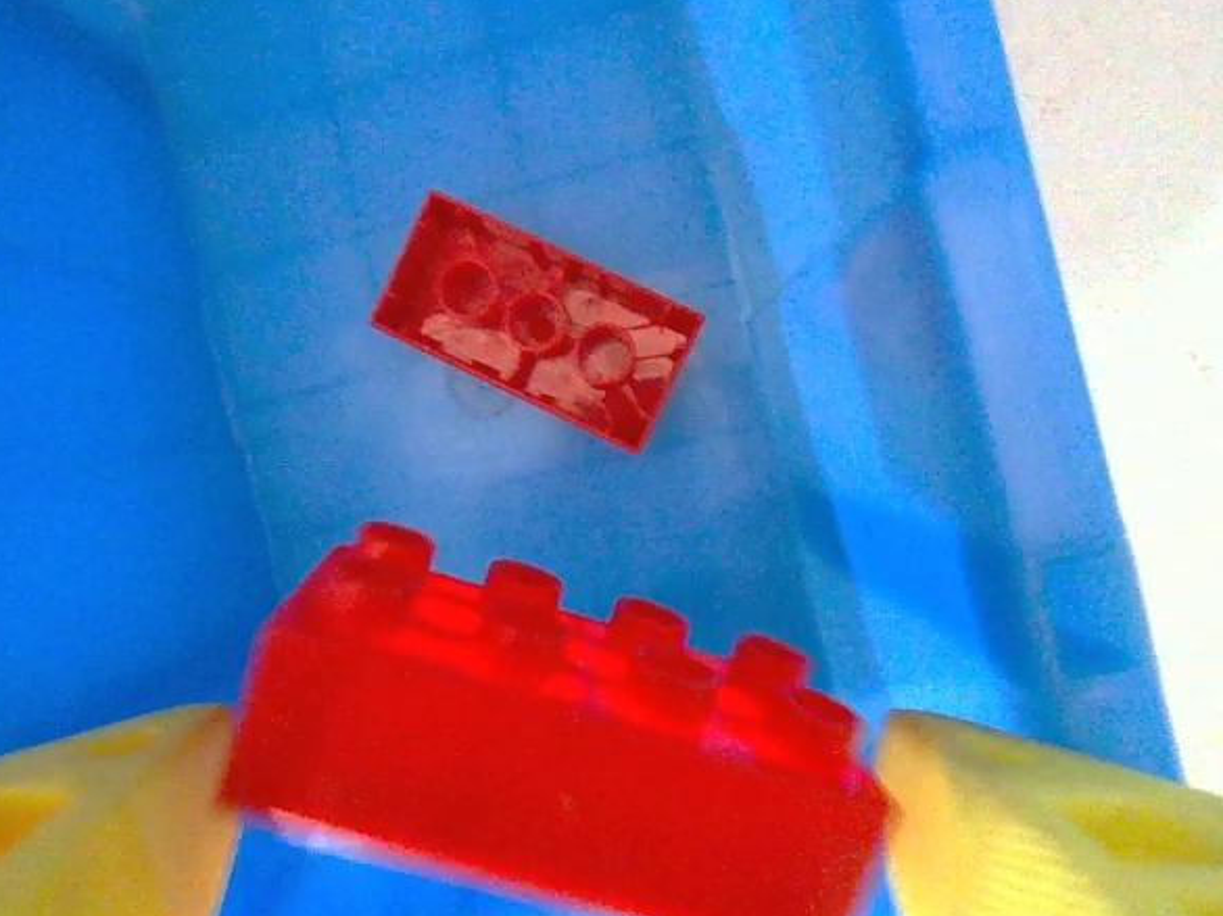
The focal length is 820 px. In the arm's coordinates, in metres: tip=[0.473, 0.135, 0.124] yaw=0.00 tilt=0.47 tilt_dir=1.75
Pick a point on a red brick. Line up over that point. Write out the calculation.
Red brick: at (556, 779)
Spot straight below the gripper: (562, 748)
Offset right in the picture ≈ 0.001 m
Offset up in the picture ≈ 0.002 m
Picture right, in the arm's axes = (cos(yaw), sin(yaw)) = (cos(0.00), sin(0.00)) = (1.000, 0.000)
Picture up, in the arm's axes = (-sin(yaw), cos(yaw)) = (0.000, 1.000)
Move = offset right × picture right + offset up × picture up = 0.001 × (1.000, 0.000) + 0.002 × (0.000, 1.000) = (0.001, 0.002) m
Target = tip + move = (0.473, 0.135) + (0.001, 0.002) = (0.474, 0.137) m
Length of the move = √(0.001² + 0.002²) = 0.002 m
Already lined up (within 0.02 m)? 0.002 < 0.02, so yes
